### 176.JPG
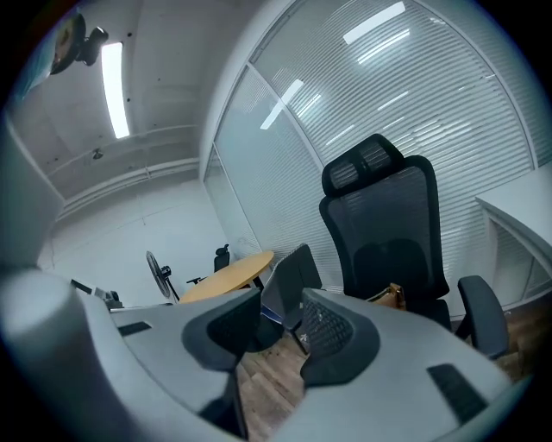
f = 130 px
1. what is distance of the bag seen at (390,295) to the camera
approx. 28.8 centimeters
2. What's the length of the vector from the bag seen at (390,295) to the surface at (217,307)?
approx. 47.0 centimeters
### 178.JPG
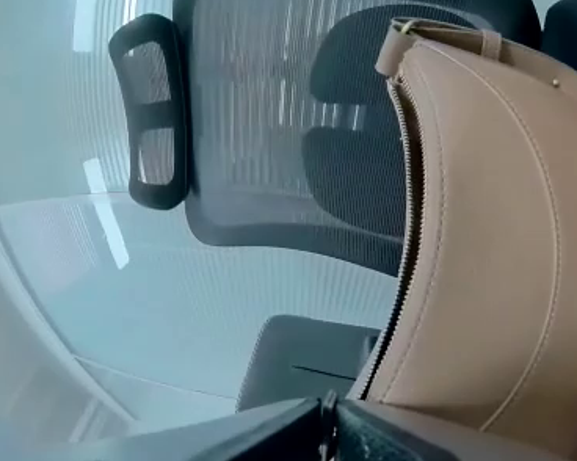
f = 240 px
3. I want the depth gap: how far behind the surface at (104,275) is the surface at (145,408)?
approx. 67.5 centimeters
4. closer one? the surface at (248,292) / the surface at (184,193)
the surface at (184,193)
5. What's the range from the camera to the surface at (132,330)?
approx. 97.2 centimeters
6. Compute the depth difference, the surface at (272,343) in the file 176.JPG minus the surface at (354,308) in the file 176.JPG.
approx. 91.1 centimeters
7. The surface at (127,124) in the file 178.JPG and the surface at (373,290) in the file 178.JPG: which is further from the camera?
the surface at (373,290) in the file 178.JPG
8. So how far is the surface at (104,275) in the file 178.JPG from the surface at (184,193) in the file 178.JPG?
approx. 68.1 centimeters
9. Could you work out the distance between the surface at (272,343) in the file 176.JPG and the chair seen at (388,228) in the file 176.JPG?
approx. 134.4 centimeters
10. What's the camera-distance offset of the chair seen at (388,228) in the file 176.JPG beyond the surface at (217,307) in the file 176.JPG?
approx. 35.9 centimeters
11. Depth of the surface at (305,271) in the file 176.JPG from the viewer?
approx. 75.4 centimeters
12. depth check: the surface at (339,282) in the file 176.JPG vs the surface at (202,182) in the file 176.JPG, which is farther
the surface at (202,182) in the file 176.JPG
